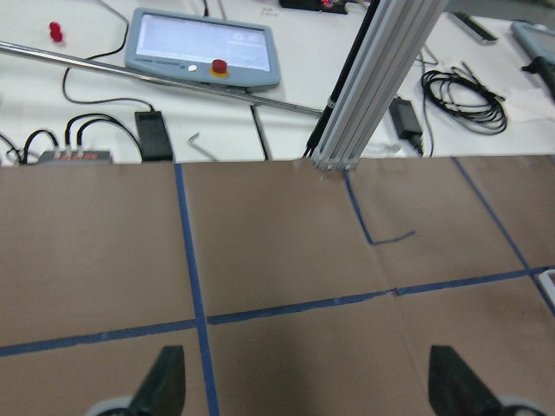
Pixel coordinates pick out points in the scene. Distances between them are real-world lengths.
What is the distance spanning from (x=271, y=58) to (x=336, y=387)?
0.580 metres

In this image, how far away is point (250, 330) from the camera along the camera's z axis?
0.454m

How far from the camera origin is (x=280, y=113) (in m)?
0.604

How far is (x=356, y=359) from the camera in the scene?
0.462 metres

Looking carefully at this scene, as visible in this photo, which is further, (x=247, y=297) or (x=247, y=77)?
(x=247, y=77)

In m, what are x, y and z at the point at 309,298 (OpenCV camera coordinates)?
(0.035, 0.106, 0.480)

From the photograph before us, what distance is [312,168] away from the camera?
55.8cm

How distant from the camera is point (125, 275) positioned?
1.489ft

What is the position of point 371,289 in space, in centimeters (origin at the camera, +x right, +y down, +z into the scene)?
(11.4, 9.9, 49.8)

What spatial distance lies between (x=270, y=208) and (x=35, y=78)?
390 mm

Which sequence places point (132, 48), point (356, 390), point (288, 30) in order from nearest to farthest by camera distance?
point (356, 390) < point (132, 48) < point (288, 30)

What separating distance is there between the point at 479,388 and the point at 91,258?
0.435 meters

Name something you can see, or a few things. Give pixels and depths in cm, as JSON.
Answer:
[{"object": "aluminium post", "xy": [363, 86], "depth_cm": 48.2}]

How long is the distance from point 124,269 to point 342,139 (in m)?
0.307

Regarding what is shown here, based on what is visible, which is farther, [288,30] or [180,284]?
[288,30]

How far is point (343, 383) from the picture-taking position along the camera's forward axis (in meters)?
0.449

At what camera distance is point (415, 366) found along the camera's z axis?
0.470 metres

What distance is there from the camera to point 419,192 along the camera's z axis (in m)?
0.574
